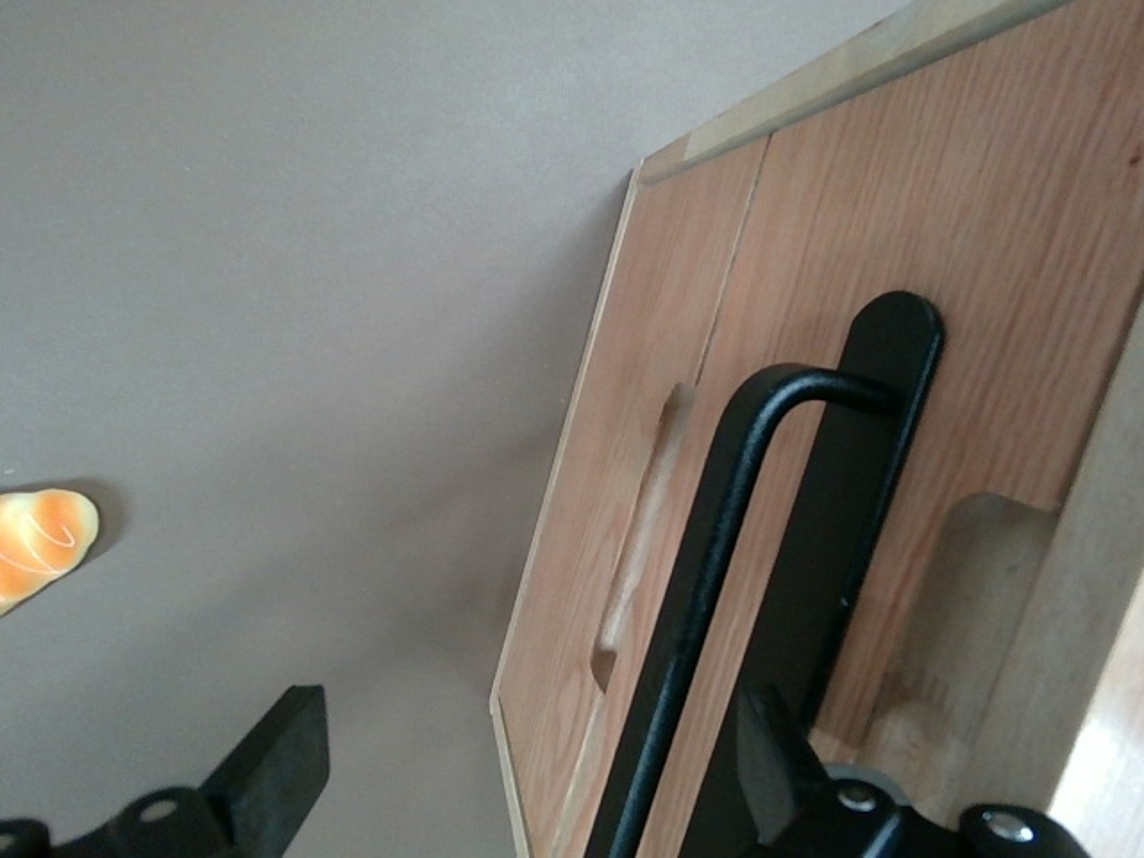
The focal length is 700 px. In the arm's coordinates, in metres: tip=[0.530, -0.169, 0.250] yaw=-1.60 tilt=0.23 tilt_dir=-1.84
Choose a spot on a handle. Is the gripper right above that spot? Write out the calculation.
Handle: at (715, 572)
Going straight down, the gripper lands at: (458, 445)
Error right in the image: about 0.034 m
Error up in the image: about 0.029 m, after correcting for the viewing angle (in raw pixels, the point is below the landing spot)
Image right, in the arm's axes = (cos(yaw), sin(yaw)) = (cos(-1.60), sin(-1.60)) = (-0.029, -1.000)
Image up, in the arm's axes = (-sin(yaw), cos(yaw)) = (1.000, -0.029)
Move = error right * image right + error up * image up = 0.034 * (-0.029, -1.000) + 0.029 * (1.000, -0.029) = (0.028, -0.035) m
New position = tip + move = (0.530, -0.169) + (0.028, -0.035) = (0.558, -0.204) m
Length of the move = sqrt(0.028^2 + (-0.035)^2) = 0.045 m
Lined up (within 0.02 m)? 0.045 >= 0.02, so no
